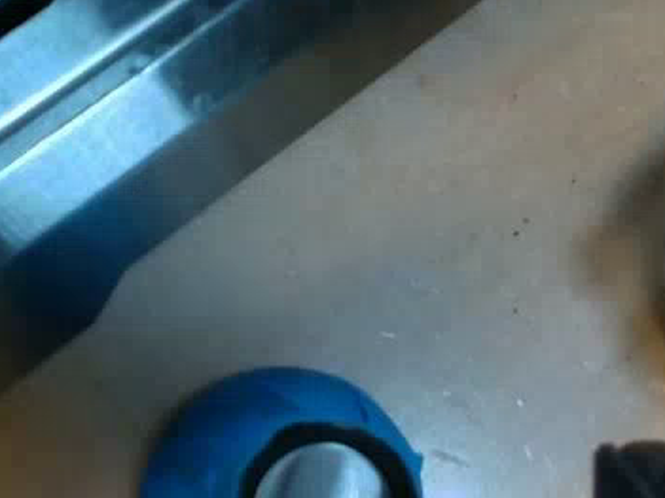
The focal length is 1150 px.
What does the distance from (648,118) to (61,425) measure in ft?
0.427

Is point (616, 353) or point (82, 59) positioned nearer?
point (82, 59)

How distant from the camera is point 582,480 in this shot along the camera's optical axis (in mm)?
219

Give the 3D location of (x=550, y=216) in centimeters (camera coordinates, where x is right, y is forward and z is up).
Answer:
(4.2, 22.9, 0.6)

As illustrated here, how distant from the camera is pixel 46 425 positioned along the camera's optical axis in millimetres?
206

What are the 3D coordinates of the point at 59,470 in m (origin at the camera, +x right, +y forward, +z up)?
(-0.049, 0.204, -0.040)

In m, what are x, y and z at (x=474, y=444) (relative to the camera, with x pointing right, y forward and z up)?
(0.027, 0.217, -0.037)

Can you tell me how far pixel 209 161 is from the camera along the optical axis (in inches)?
7.16

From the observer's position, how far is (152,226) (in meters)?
0.185

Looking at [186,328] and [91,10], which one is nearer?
[91,10]

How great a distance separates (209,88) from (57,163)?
0.025 m

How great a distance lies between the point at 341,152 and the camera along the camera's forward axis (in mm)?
226

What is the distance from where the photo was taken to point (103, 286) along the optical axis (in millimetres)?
190

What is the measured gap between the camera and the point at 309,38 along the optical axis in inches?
6.93

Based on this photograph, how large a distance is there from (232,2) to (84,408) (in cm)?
8.1

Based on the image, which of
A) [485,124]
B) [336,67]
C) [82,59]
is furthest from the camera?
[485,124]

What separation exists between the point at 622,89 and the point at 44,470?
0.135 m

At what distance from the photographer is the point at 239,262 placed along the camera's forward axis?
21.8cm

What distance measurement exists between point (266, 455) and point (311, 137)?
3.78 inches

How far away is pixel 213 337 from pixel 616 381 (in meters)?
0.078

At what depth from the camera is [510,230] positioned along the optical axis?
22.7 centimetres

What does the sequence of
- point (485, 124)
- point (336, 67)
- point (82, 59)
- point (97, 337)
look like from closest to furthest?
point (82, 59) < point (336, 67) < point (97, 337) < point (485, 124)
